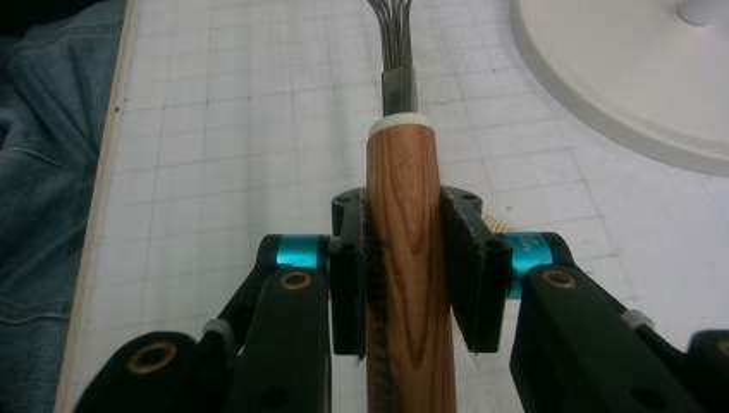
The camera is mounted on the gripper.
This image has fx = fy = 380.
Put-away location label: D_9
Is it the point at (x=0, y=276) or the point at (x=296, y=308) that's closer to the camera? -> The point at (x=296, y=308).
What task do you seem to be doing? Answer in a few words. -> Gripping a wooden-handled wire utensil
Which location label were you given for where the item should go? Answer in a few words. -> D_9
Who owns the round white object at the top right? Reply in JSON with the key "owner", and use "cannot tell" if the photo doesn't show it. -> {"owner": "cannot tell"}
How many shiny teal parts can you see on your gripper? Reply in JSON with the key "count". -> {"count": 2}
